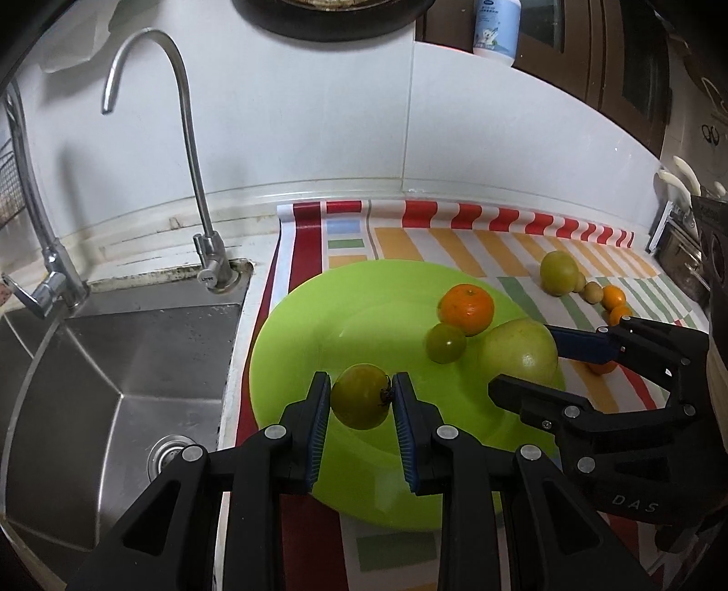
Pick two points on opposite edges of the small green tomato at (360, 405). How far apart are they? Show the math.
Actual size ≈ 2.9 cm
Opposite edges: (360, 363), (360, 430)
Size in the image = 430 − 363 = 67 px
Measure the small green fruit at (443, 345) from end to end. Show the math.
Actual size ≈ 2.7 cm
Opposite edges: (435, 362), (453, 326)
Size in the image = √((453 − 435)² + (362 − 326)²) = 40 px
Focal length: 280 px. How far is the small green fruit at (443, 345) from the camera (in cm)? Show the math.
Depth = focal length × actual size / size in the image = 280 × 2.7 / 40 = 18.9 cm
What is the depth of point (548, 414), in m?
0.093
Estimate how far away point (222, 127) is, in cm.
24.4
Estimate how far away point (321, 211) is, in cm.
31.4
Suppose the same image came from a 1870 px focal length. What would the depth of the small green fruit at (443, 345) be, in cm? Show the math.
Depth = focal length × actual size / size in the image = 1870 × 2.7 / 40 = 126.2 cm
